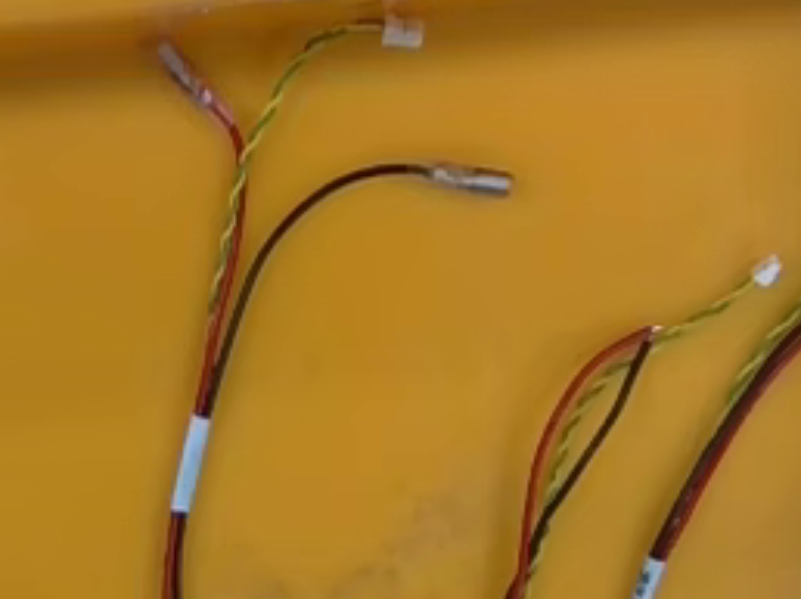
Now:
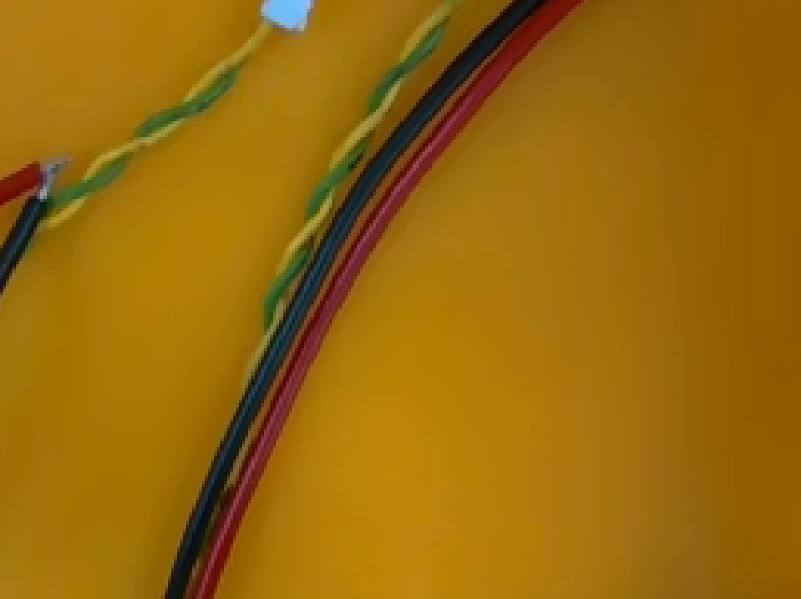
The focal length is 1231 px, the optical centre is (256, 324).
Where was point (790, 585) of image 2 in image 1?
out of view
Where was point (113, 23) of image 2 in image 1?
[688, 275]
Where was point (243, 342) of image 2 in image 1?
[716, 409]
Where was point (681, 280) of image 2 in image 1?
out of view
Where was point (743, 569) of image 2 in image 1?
out of view
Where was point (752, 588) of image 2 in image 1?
out of view
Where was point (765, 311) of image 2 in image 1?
out of view
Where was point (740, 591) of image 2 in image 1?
out of view
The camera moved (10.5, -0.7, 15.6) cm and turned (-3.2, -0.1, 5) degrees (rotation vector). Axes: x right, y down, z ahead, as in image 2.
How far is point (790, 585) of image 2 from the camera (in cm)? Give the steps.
Match in image 1: out of view, so can't triangulate
Depth by eye ~ 12.4 cm
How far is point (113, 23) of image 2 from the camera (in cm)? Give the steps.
Match in image 1: (688, 275)
Lens distortion: small
Without the rotation = (688, 275) rotated by (3.2, 0.1, -5) degrees = (683, 168)
Disparity in x = 683 - 113 = 570 px
Pixels from centre = 683 - 256 = 427 px
Depth = (focal length * move right - pixels from centre * move ahead) / disparity = (1231 * 10.5 - 427 * 15.6) / 570 = (12925.5 - 6661.2) / 570 = 6264.3 / 570 = 11.0 cm
